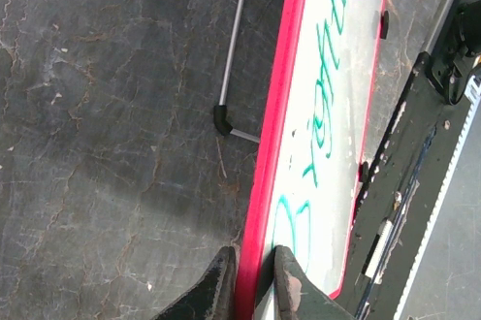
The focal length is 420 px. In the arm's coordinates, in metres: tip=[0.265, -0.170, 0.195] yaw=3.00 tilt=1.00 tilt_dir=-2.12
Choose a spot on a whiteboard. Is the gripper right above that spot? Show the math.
Whiteboard: at (305, 178)
Going straight down, the gripper lands at: (121, 230)
Error right in the picture ~ 0.029 m
Error up in the picture ~ 0.028 m
Picture right, in the arm's axes = (cos(yaw), sin(yaw)) = (cos(3.00), sin(3.00)) = (-0.990, 0.141)
Picture up, in the arm's axes = (-sin(yaw), cos(yaw)) = (-0.141, -0.990)
Move = error right * picture right + error up * picture up = 0.029 * (-0.990, 0.141) + 0.028 * (-0.141, -0.990) = (-0.033, -0.024) m
Goal = tip + move = (0.265, -0.170) + (-0.033, -0.024) = (0.232, -0.194) m
Length of the move = sqrt((-0.033)**2 + (-0.024)**2) = 0.041 m
Lined up (within 0.02 m)? 0.041 >= 0.02, so no
